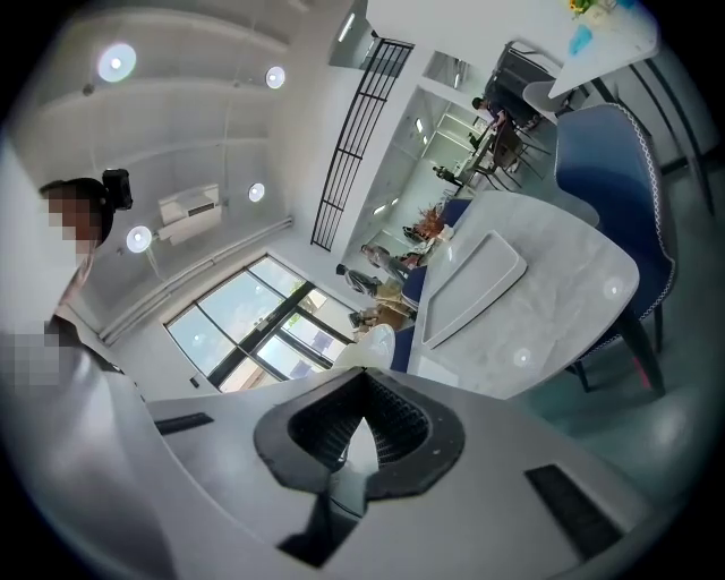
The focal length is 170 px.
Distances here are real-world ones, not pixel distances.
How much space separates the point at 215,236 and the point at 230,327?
2.584 metres

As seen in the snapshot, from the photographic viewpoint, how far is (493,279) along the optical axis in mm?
384

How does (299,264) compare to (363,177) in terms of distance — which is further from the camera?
(299,264)

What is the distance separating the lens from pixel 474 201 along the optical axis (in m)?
0.923

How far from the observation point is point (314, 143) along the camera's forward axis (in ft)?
11.516

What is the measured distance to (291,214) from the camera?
197.56 inches

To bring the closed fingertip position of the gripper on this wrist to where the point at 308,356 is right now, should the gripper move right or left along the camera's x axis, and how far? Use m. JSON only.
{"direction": "left", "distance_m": 1.188}

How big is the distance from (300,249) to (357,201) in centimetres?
225.3

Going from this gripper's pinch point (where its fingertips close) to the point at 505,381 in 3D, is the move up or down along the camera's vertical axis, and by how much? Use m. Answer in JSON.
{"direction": "down", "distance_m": 0.108}

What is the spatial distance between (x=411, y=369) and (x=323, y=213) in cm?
496.3

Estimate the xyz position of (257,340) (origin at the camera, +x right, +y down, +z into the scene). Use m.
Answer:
(-2.252, 1.207, 3.197)

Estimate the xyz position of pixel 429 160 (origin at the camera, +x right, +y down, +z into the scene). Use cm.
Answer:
(215.1, -402.8, 468.0)

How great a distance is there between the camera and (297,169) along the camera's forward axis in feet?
13.288

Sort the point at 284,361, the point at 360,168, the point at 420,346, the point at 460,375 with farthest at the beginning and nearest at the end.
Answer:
the point at 360,168
the point at 284,361
the point at 420,346
the point at 460,375

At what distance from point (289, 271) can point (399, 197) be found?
14.779 feet

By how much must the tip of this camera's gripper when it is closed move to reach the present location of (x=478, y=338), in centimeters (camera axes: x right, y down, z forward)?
(27.1, 7.3, 23.6)

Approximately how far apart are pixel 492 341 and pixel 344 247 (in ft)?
16.949

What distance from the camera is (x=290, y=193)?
456.4cm

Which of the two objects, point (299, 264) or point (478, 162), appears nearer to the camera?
point (478, 162)

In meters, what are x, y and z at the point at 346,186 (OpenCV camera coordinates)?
(-0.462, -2.518, 4.072)

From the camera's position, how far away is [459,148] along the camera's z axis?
4.166 meters

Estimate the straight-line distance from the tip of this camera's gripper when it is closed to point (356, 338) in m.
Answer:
4.023

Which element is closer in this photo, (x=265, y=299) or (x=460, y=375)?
(x=460, y=375)

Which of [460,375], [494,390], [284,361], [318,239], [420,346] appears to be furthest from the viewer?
[318,239]

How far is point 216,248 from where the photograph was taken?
3.529 metres

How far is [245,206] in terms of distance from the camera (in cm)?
409.3

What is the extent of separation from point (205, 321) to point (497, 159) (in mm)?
5757
